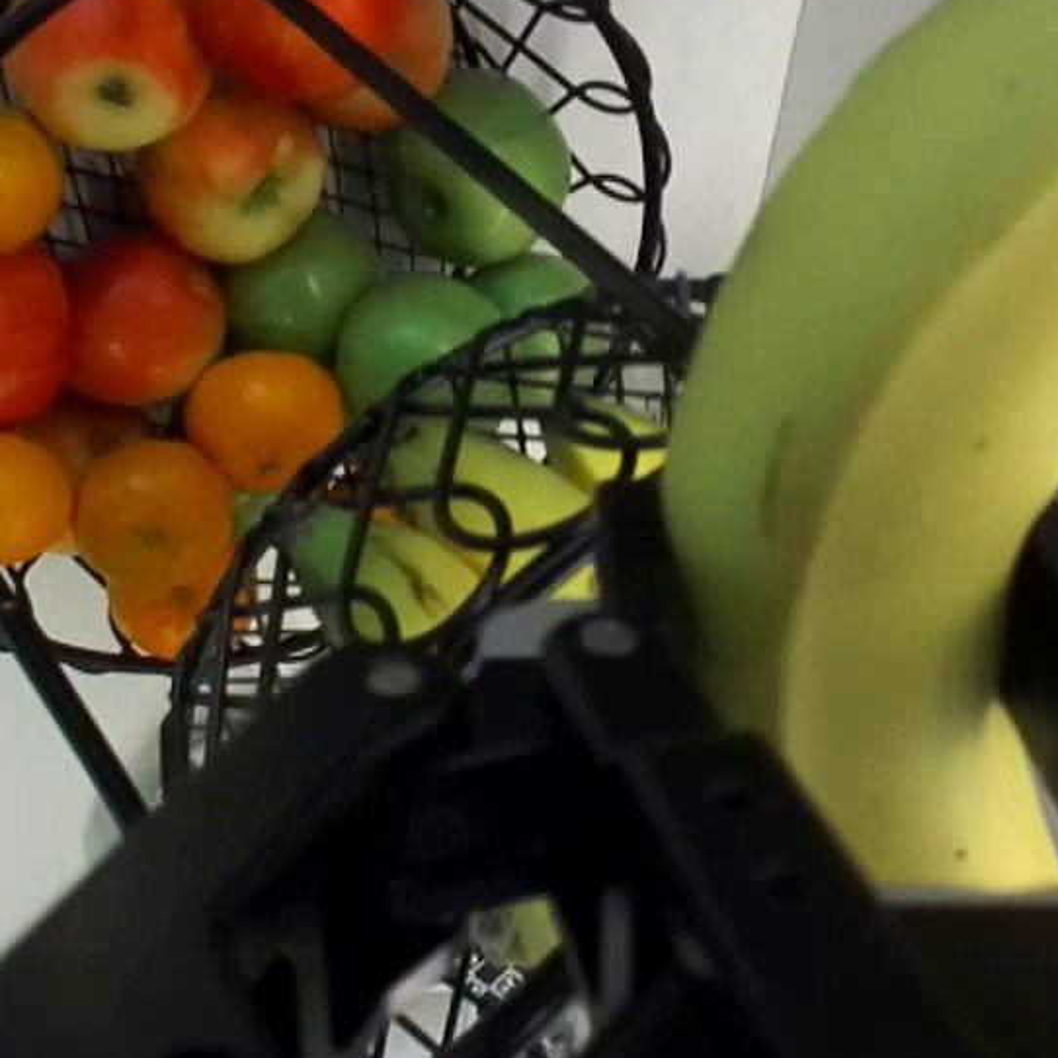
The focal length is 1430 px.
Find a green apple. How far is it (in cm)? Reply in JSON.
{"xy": [289, 293], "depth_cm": 52.2}
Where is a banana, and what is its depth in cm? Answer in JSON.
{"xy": [412, 570], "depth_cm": 26.6}
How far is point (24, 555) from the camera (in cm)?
47.5
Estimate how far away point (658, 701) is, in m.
0.116
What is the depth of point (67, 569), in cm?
56.9
